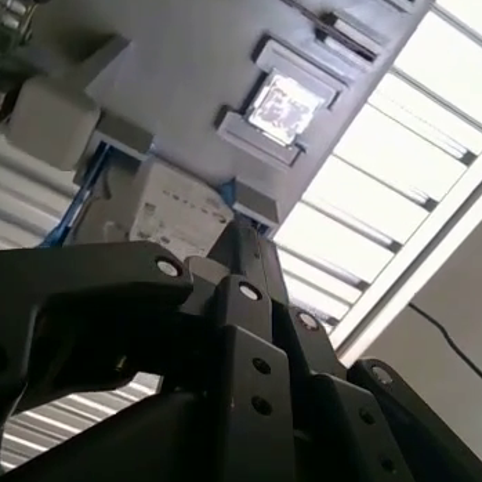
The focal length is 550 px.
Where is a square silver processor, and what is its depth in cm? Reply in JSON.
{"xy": [283, 111], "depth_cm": 33.1}
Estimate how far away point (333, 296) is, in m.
0.428
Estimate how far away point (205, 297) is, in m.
0.117
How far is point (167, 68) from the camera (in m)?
0.328
